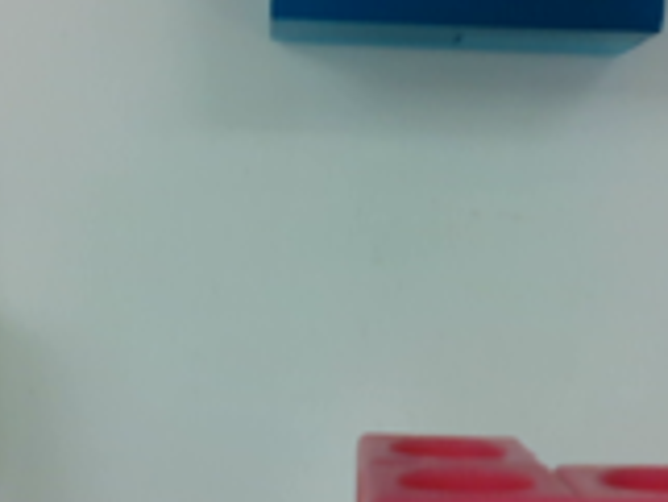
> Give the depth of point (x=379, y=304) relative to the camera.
Point (x=379, y=304) sits about 0.257 metres away.
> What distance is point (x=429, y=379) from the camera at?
0.258 metres or so.
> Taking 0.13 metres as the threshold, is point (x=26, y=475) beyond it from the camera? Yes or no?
Yes.
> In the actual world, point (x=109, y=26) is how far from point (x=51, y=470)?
About 0.090 metres.
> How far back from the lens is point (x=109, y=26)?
Around 0.254 metres.
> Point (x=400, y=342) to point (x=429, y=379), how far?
Around 0.010 metres, point to point.
